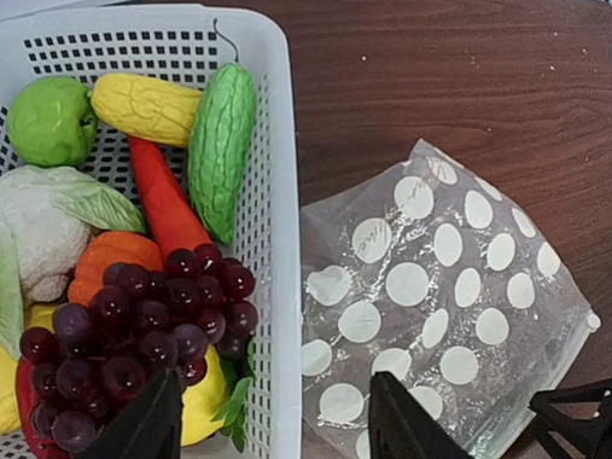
In image coordinates, must the food near (219, 145) move up or down to reach the carrot near (176, 226)?
A: down B: up
A
Looking at this photo, which direction (right or left) should the gripper shift to avoid the food near (219, 145)?
A: left B: right
B
Which way should someone move the carrot near (176, 226) so it appears centred left-to-right in the photo, with the camera unchanged?
A: left B: right
B
